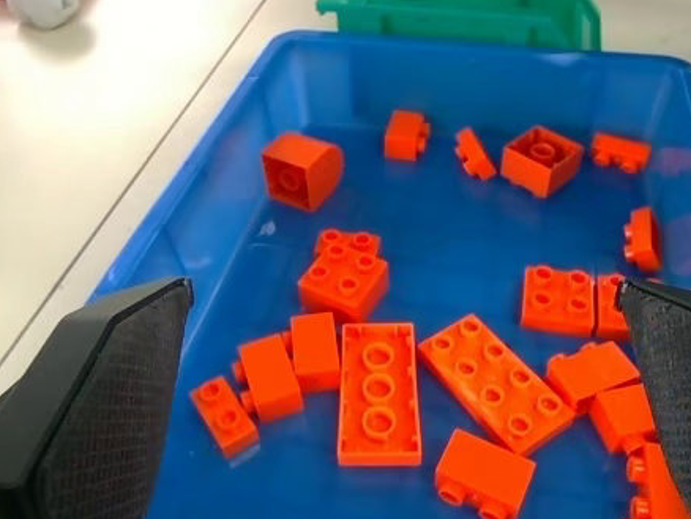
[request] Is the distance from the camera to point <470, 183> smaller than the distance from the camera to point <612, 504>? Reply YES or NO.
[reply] NO
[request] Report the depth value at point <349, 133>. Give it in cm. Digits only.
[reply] 37.5
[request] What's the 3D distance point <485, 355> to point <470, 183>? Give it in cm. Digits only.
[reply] 12.1
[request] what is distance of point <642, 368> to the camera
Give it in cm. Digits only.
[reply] 9.5
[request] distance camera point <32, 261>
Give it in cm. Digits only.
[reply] 32.3
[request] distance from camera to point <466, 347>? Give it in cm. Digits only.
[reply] 24.8
